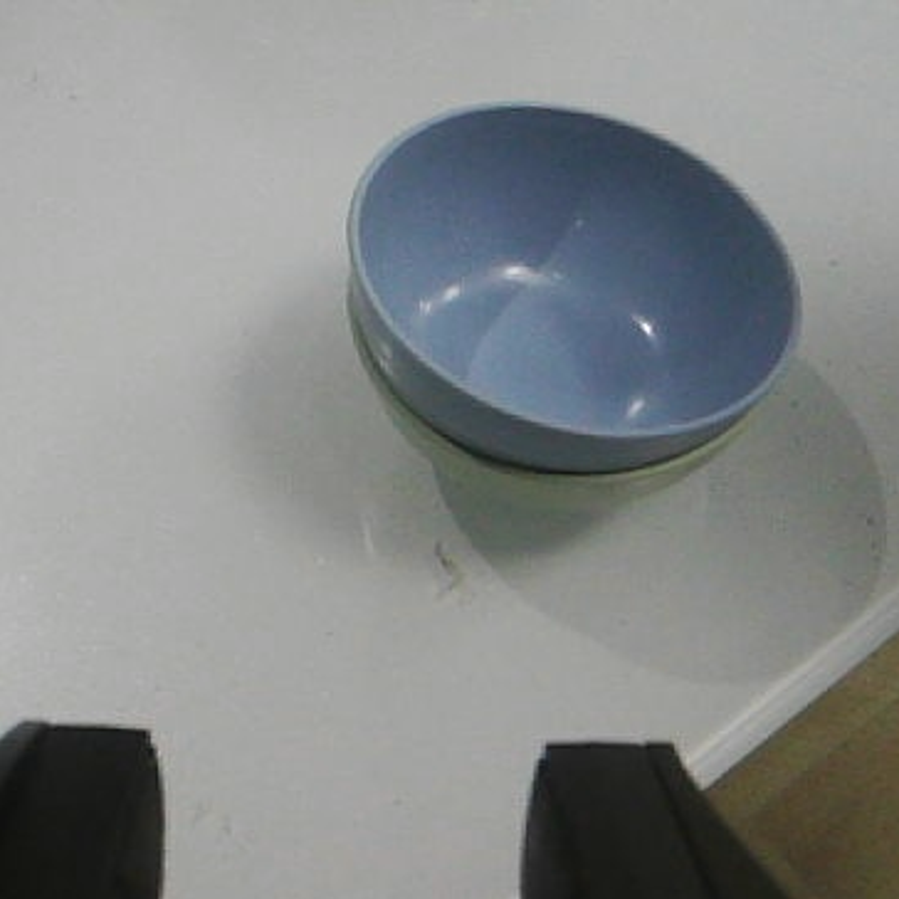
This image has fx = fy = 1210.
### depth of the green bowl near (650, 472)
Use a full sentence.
In this image, the depth of the green bowl near (650, 472) is roughly 333mm.

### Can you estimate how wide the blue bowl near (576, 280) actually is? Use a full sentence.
Edge to edge, the blue bowl near (576, 280) spans 132mm.

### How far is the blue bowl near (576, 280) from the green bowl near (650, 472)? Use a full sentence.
The green bowl near (650, 472) lies at a distance from the blue bowl near (576, 280) of about 103mm.

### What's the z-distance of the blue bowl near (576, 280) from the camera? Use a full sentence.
The camera is separated from the blue bowl near (576, 280) by 410mm.

